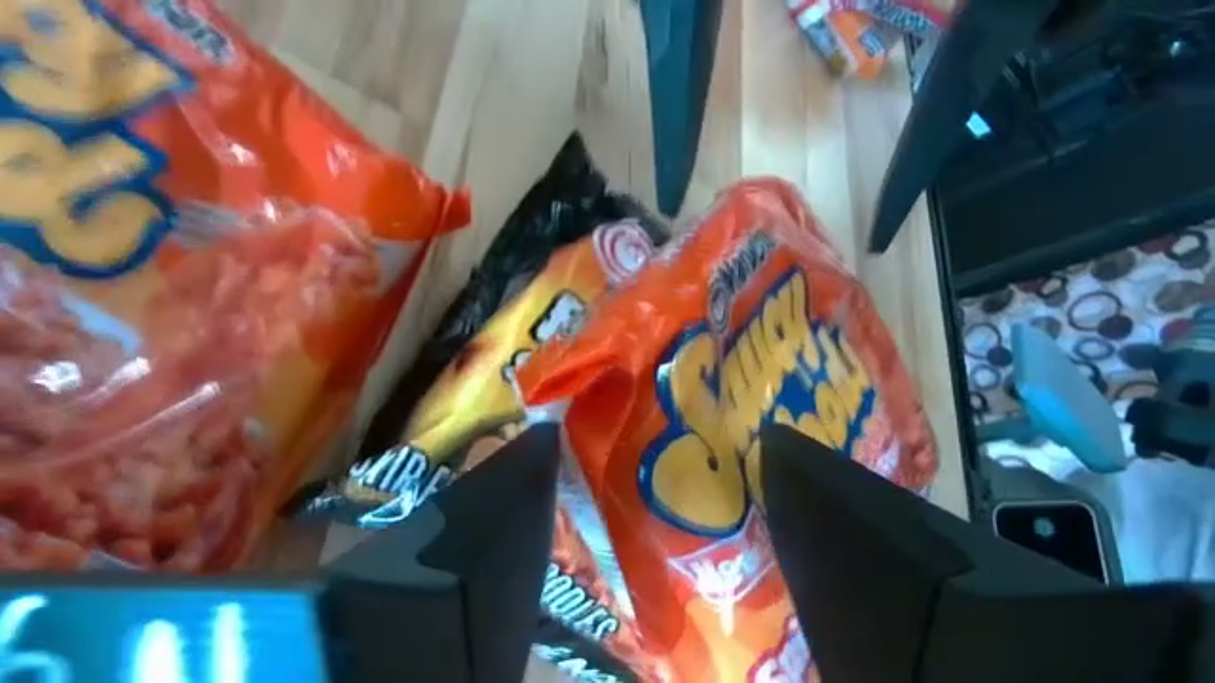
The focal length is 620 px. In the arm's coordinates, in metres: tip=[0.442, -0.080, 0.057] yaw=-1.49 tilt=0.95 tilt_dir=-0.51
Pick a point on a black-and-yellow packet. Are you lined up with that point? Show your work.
Black-and-yellow packet: at (498, 370)
Going straight down, the gripper lands at: (664, 455)
Offset right in the image ≈ -0.023 m
Offset up in the image ≈ 0.018 m
Image right, in the arm's axes = (cos(yaw), sin(yaw)) = (cos(-1.49), sin(-1.49)) = (0.081, -0.997)
Image up, in the arm's axes = (-sin(yaw), cos(yaw)) = (0.997, 0.081)
Move = offset right × image right + offset up × image up = -0.023 × (0.081, -0.997) + 0.018 × (0.997, 0.081) = (0.016, 0.024) m
Goal = tip + move = (0.442, -0.080) + (0.016, 0.024) = (0.458, -0.056) m
Distance to move = √(0.016² + 0.024²) = 0.029 m
Lined up (within 0.02 m)? 0.029 ≥ 0.02, so no
